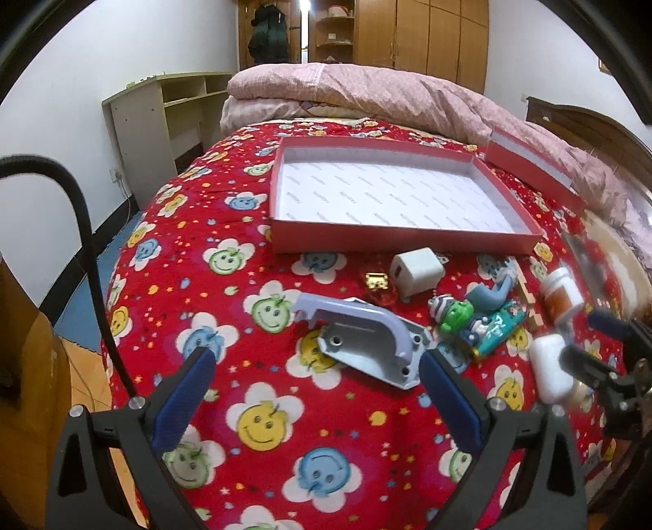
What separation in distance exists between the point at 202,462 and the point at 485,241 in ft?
0.855

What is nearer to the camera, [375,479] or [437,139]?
[375,479]

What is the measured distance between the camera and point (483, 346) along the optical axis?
134mm

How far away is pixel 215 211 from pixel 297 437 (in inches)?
8.02

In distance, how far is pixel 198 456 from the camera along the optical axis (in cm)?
9.9

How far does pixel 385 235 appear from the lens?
0.565ft

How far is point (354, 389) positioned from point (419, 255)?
9.9 centimetres

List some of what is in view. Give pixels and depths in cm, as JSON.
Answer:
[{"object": "empty red box", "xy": [281, 241], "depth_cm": 17.8}, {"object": "shelf", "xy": [163, 114], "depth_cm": 84.3}, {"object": "lilac handle", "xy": [366, 313], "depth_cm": 13.5}]

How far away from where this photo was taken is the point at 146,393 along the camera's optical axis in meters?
0.115

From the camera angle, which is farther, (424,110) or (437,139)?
(424,110)

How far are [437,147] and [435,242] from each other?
0.193 meters

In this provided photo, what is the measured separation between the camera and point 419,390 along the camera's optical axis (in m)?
0.129

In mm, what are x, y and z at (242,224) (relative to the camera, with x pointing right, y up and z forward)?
(-64, 48, 209)

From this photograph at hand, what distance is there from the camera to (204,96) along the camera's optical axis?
118.3 centimetres

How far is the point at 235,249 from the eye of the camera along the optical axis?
0.635ft

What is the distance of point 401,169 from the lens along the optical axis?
28.8 cm

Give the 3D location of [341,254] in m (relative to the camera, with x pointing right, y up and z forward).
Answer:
(0.020, 0.019, 0.192)

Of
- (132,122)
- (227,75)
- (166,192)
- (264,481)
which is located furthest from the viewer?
(227,75)
